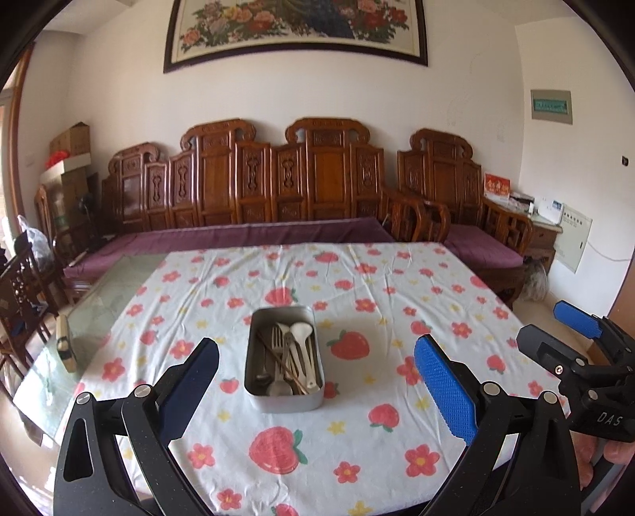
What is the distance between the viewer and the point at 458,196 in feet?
4.722

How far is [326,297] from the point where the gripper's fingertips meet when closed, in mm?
472

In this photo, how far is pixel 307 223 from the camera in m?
1.380

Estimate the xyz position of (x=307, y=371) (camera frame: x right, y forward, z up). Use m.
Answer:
(-0.017, 0.396, -0.174)

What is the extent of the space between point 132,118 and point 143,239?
0.936m

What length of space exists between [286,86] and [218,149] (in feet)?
1.888

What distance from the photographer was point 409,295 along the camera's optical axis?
602 millimetres

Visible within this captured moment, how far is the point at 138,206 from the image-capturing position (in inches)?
52.81

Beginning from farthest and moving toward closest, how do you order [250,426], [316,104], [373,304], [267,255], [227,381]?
[316,104], [267,255], [373,304], [227,381], [250,426]

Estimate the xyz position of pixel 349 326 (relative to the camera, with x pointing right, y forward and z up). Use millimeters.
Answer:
(68, 507, -120)

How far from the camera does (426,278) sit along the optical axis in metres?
0.674

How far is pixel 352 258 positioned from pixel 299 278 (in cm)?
19.9

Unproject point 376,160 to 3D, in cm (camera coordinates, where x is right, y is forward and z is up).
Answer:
(36.5, 136.8, 67.4)

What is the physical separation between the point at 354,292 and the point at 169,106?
5.465 ft

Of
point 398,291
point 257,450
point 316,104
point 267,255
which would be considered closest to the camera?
point 257,450

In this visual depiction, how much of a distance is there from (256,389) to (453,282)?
61.3 cm

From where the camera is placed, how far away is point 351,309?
0.559m

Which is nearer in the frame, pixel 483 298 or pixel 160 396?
pixel 160 396

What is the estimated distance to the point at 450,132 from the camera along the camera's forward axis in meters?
1.324

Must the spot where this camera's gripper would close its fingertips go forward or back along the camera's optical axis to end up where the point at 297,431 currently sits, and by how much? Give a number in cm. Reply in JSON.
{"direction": "forward", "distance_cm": 17.2}

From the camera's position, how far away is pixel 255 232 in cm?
127.6

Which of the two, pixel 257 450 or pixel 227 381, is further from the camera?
pixel 227 381

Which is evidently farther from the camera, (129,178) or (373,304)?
(129,178)

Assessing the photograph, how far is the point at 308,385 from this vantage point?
358 millimetres

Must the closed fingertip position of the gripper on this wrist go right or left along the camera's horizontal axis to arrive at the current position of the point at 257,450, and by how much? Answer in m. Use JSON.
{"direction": "left", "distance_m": 0.084}

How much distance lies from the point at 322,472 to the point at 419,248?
2.631 ft

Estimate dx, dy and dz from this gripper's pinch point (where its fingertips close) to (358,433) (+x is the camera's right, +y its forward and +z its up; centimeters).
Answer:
(6.1, 16.7, -20.5)
